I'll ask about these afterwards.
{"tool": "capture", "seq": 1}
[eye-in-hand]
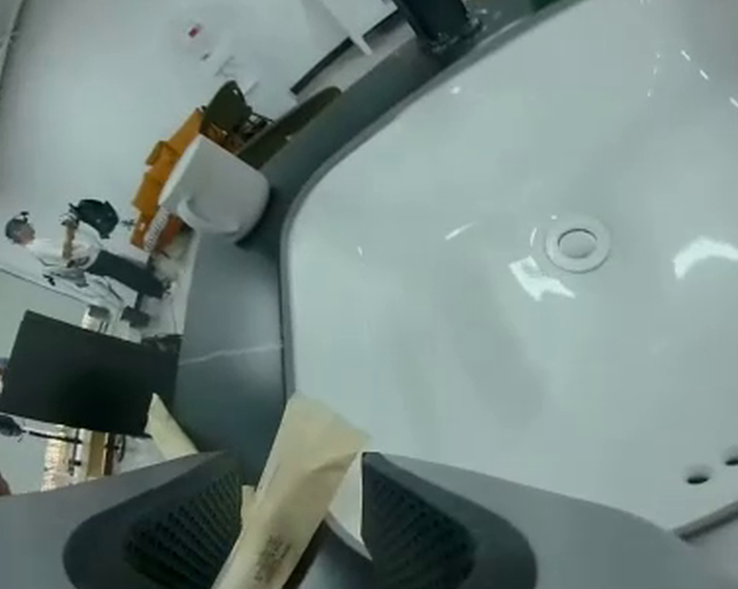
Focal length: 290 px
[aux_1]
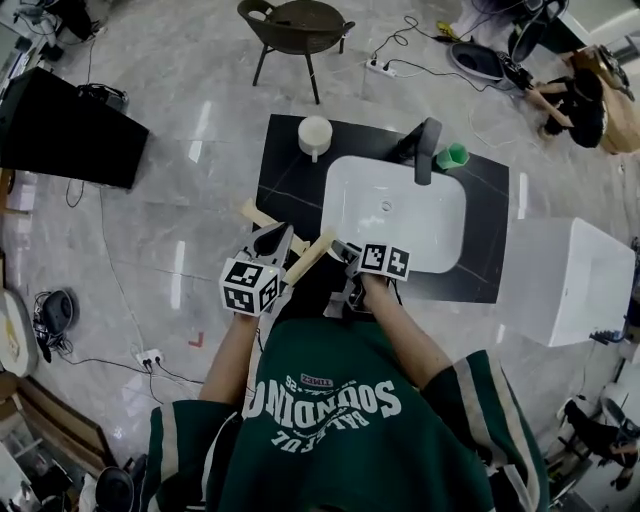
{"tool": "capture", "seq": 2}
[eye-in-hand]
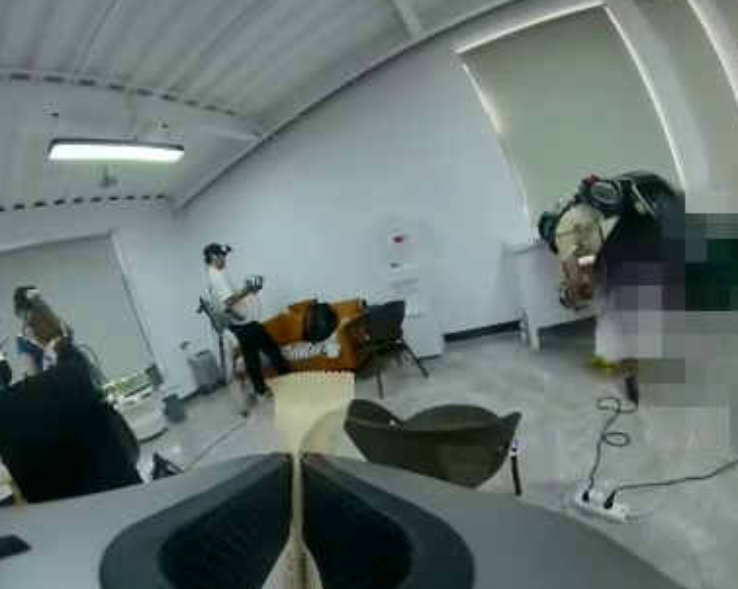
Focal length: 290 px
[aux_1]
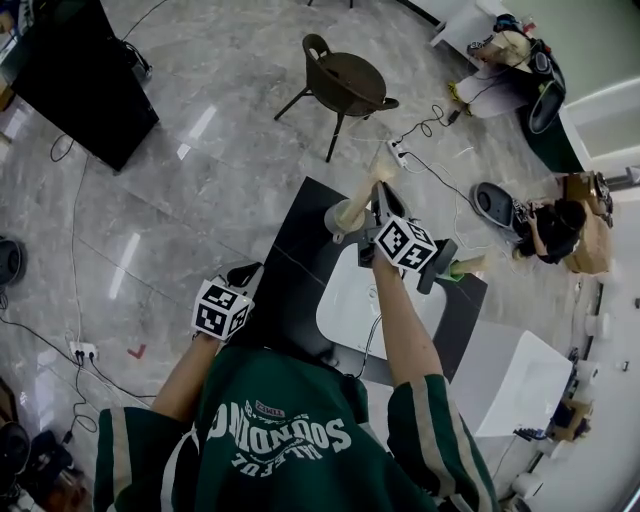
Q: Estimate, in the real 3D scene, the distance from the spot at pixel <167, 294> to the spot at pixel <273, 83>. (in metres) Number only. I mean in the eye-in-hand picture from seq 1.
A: 2.32
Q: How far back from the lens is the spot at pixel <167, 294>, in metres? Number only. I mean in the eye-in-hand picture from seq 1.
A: 2.64
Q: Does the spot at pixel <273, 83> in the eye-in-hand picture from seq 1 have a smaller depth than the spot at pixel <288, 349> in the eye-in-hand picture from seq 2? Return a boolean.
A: True
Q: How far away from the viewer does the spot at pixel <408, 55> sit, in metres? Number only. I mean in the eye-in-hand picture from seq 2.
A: 2.41
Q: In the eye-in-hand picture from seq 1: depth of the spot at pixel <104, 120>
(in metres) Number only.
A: 2.00
